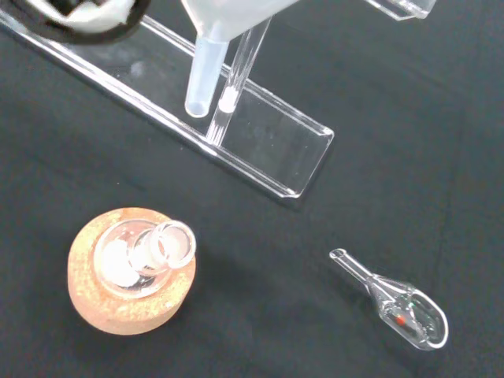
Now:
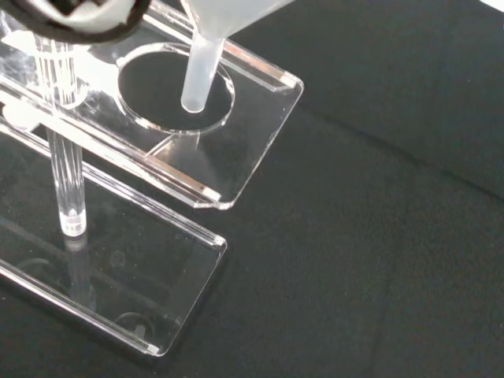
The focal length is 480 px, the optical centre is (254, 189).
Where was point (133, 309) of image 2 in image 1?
[272, 166]
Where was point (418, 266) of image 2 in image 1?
[474, 172]
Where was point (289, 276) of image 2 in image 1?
[379, 164]
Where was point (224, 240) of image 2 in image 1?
[331, 131]
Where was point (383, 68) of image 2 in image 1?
[438, 31]
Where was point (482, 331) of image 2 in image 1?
out of view
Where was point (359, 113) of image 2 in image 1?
[422, 61]
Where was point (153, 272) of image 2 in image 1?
[282, 145]
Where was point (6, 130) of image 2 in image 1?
[168, 35]
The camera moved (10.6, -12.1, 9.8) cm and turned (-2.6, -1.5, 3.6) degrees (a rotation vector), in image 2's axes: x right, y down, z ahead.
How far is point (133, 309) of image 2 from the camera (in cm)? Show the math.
Same point in image 1: (272, 166)
Lens distortion: small
With the camera's turn undone = (272, 166) rotated by (2.6, 1.5, -3.6) degrees = (282, 143)
Disparity in y = 143 − 309 = -166 px
Pixels from centre = 143 − 189 = -46 px
Depth = (focal length × move down − pixels from centre × move ahead) / disparity = (480 × (-12.1) − (-46) × 9.8) / (-166) = (-5808 − (-450.8)) / (-166) = -5357.2 / (-166) = 32.3 cm
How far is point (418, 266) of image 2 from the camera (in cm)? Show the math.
Same point in image 1: (474, 172)
Lens distortion: small
With the camera's turn undone = (474, 172) rotated by (2.6, 1.5, -3.6) degrees = (488, 135)
Disparity in y = 135 − 266 = -131 px
Pixels from centre = 135 − 189 = -54 px
Depth = (focal length × move down − pixels from centre × move ahead) / disparity = (480 × (-12.1) − (-54) × 9.8) / (-131) = (-5808 − (-529.2)) / (-131) = -5278.8 / (-131) = 40.3 cm
